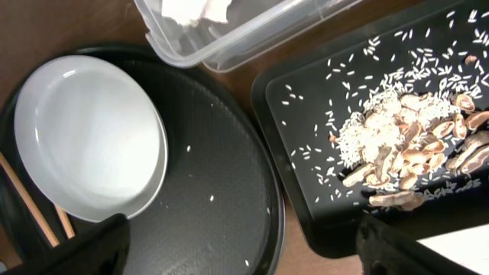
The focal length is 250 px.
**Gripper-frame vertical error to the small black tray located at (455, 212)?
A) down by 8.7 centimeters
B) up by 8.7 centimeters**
A)

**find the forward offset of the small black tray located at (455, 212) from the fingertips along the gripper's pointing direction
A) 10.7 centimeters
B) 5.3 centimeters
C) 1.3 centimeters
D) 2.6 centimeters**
A)

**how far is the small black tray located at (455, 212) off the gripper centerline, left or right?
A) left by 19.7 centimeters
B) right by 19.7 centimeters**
B)

